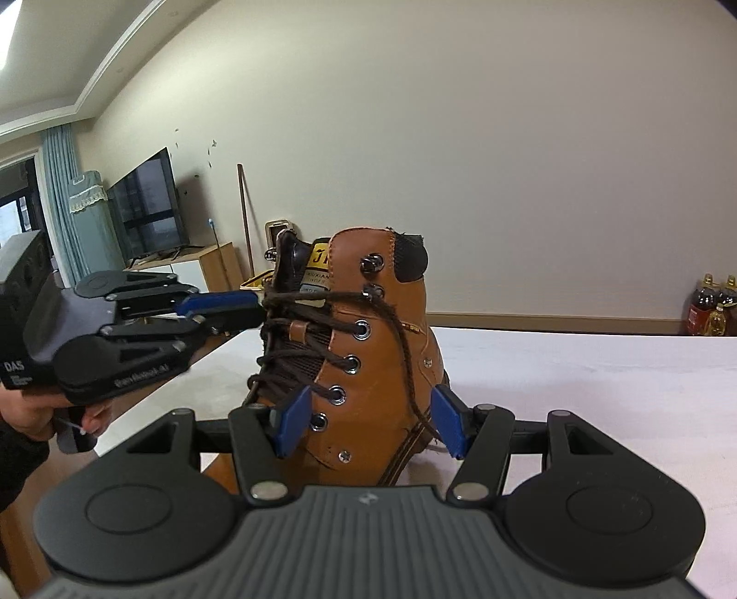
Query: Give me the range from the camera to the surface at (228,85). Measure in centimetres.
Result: 173.7 cm.
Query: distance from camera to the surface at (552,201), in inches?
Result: 55.1 in.
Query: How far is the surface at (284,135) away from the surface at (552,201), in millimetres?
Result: 1516 mm.
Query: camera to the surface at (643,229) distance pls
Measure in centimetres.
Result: 123.9 cm.
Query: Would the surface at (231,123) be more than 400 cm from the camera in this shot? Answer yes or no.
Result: No.
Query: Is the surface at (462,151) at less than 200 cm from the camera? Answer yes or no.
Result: Yes.
